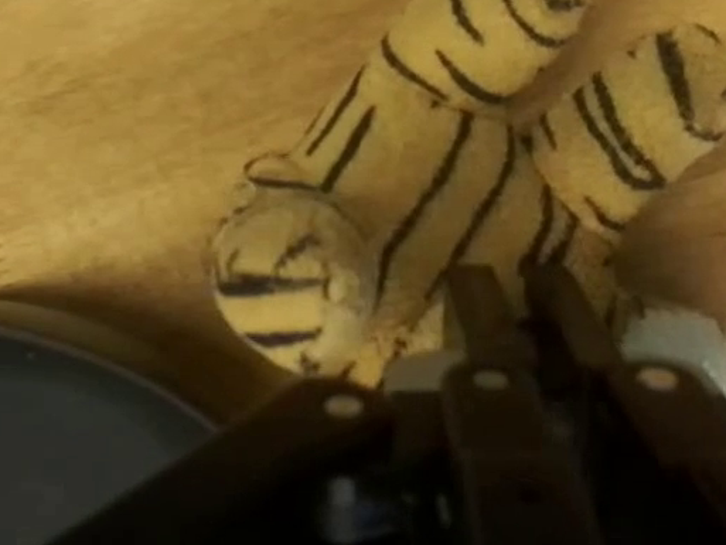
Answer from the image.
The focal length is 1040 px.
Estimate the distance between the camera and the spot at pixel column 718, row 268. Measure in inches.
About 10.0 inches.
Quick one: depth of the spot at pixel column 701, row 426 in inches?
About 4.7 inches.
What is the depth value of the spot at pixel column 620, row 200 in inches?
About 7.8 inches.
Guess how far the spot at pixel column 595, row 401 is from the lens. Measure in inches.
About 5.4 inches.
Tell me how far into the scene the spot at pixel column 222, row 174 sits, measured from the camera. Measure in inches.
About 9.6 inches.
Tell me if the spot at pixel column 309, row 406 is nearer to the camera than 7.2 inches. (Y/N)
Y.
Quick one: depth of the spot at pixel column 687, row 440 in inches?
About 4.5 inches.
